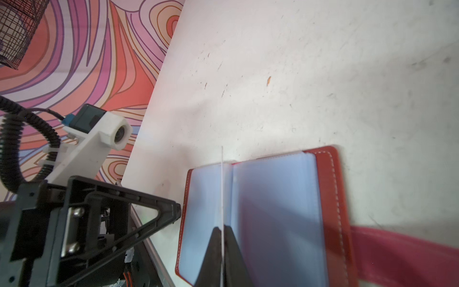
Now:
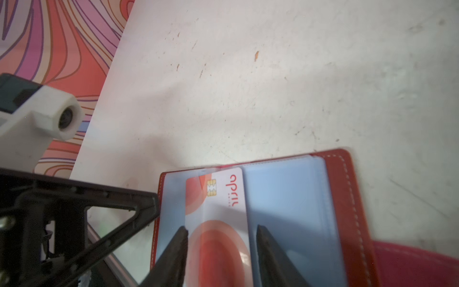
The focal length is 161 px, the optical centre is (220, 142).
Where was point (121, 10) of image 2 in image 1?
[167, 29]
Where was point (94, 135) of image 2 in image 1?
[143, 138]
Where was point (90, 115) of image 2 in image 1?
[141, 120]
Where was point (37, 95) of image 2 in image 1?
[102, 119]
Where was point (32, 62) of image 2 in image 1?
[103, 80]
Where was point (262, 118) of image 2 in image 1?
[267, 141]
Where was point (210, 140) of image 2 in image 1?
[224, 156]
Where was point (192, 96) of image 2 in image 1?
[214, 113]
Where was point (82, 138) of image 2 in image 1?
[134, 139]
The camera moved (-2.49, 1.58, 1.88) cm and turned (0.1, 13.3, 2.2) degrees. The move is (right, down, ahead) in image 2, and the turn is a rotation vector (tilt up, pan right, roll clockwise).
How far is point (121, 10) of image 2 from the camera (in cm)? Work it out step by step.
Match in image 1: (167, 29)
Lens distortion: small, but non-square pixels can throw off triangulation
Depth: about 50.0 cm
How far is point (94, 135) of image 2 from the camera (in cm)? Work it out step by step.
Match in image 1: (143, 138)
Lens distortion: small
Without the rotation = (143, 138) rotated by (-0.1, -13.3, -2.2) degrees = (90, 142)
Disparity in y = 142 - 135 = 7 px, too small to triangulate
Depth: about 35.7 cm
